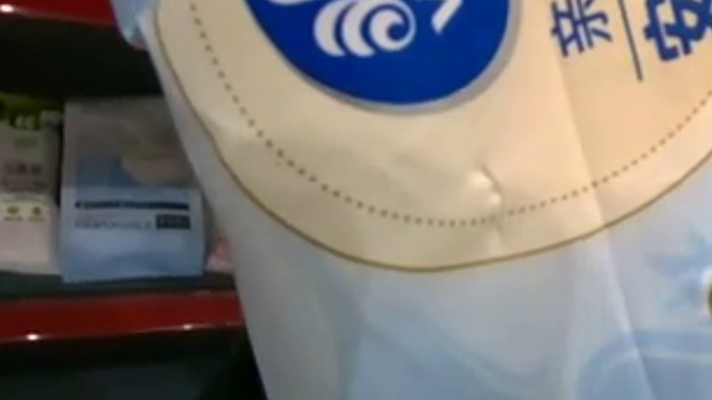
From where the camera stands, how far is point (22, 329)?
723mm

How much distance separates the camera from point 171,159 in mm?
778

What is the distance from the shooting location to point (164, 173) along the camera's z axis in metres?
0.77

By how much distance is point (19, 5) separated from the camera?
0.41m

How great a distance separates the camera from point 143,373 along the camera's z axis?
3.590ft

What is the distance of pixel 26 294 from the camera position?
0.72m

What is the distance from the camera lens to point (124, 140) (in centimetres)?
77.8

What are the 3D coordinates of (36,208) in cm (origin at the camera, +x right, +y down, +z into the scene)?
(-28.0, 0.9, 75.1)

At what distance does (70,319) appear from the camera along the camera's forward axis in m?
0.73

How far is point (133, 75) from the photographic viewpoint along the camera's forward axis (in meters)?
0.84

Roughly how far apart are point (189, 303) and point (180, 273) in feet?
0.10

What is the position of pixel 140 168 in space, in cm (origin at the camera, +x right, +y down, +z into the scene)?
(-19.5, -2.8, 76.4)

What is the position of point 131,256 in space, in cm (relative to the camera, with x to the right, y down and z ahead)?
(-19.4, 5.2, 72.7)
